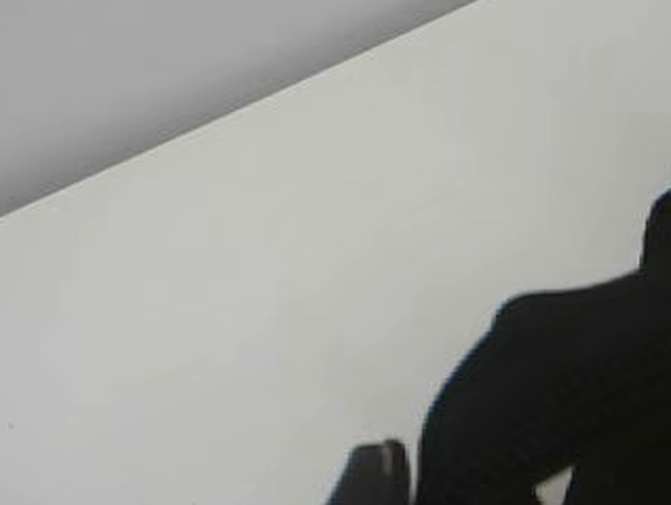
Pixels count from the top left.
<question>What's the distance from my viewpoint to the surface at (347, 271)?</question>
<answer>16.1 in</answer>
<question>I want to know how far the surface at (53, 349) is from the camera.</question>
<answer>15.5 in</answer>
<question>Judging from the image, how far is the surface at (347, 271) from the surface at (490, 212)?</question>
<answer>2.6 in</answer>
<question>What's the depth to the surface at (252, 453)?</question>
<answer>13.9 in</answer>
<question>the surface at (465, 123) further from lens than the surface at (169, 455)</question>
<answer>yes</answer>
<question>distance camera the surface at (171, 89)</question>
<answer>19.0 in</answer>
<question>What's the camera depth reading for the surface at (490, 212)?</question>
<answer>16.8 in</answer>
